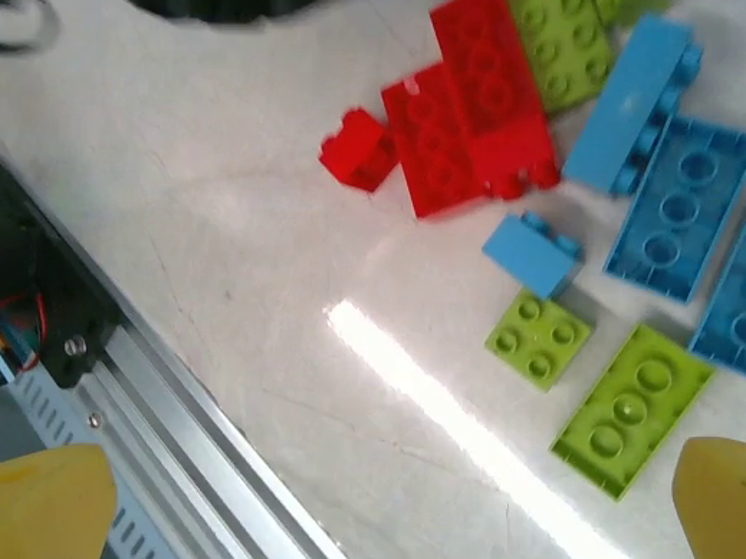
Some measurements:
(1) To crop the light blue brick at (700,165) out of the photo while keeping the lime green brick at (567,43), which edge should you trim from: bottom or top?
Solution: bottom
(2) If a robot mixed up left and right and fetched what it thought was the right one of the lime green brick at (567,43) and the light blue brick at (700,165) in this image, which would it bring, the lime green brick at (567,43) or the light blue brick at (700,165)?
Solution: the lime green brick
(3) If the robot collected items in top-down order as shown in the photo, which of the lime green brick at (567,43) or the light blue brick at (700,165) would be collected earlier?
Solution: the lime green brick
(4) If a bug swapped left and right in a detector, which object would it wrongly call the left one, the light blue brick at (700,165) or the lime green brick at (567,43)?
Solution: the light blue brick
